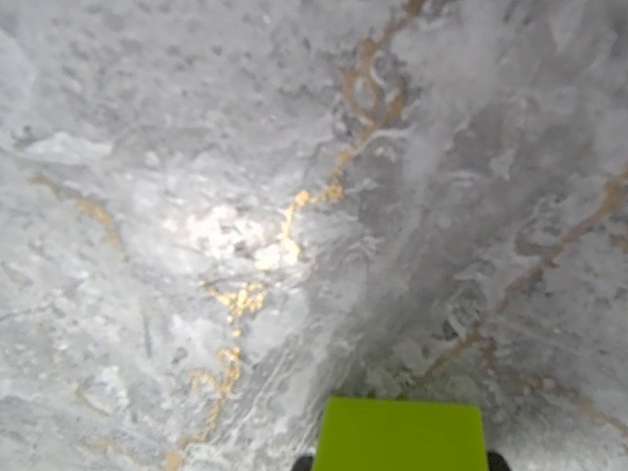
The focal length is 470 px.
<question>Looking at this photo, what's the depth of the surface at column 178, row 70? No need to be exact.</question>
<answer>Roughly 3 in from the viewpoint.</answer>
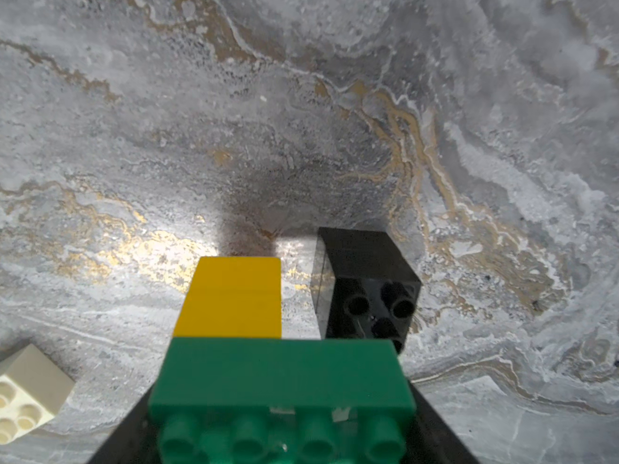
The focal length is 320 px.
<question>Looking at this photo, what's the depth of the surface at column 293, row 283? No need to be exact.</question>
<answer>Roughly 6 in from the viewpoint.</answer>
